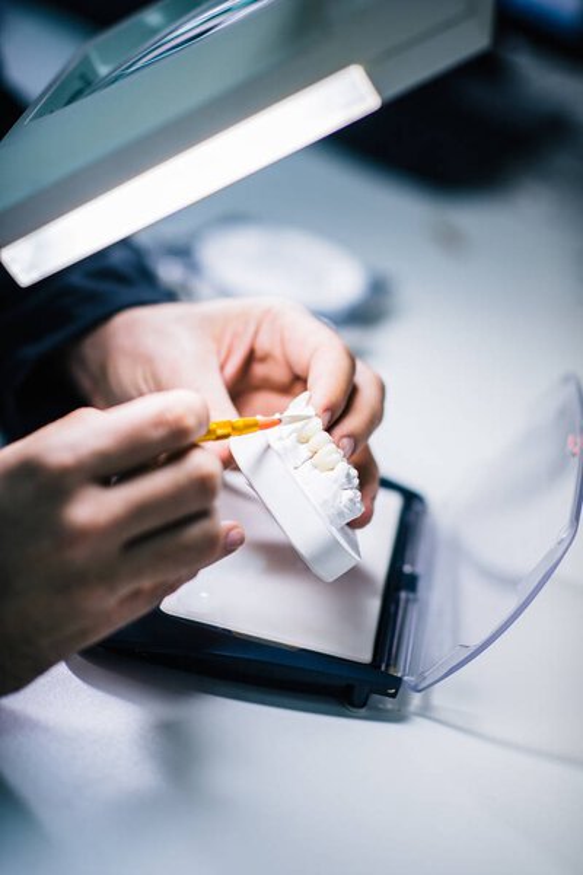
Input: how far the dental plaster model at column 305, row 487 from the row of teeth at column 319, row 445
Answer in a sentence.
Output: A straight line from the dental plaster model at column 305, row 487 to the row of teeth at column 319, row 445 would be 2 cm long.
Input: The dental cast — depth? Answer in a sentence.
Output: The dental cast is at a depth of 36 cm.
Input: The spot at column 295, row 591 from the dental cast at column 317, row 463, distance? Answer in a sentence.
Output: The spot at column 295, row 591 and the dental cast at column 317, row 463 sit about 5 cm from each other.
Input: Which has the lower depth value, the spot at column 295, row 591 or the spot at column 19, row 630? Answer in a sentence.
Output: In the depth comparison of the spot at column 295, row 591 and the spot at column 19, row 630, the closer one is the spot at column 19, row 630.
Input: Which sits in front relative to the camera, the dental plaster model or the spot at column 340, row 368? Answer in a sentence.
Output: Comparing the dental plaster model and the spot at column 340, row 368, the smaller distance from the camera belongs to the dental plaster model.
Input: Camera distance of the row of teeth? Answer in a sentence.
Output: The picture puts the row of teeth at a depth of 37 cm.
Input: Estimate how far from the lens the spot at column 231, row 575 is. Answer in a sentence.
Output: The spot at column 231, row 575 sits 38 cm from the camera.
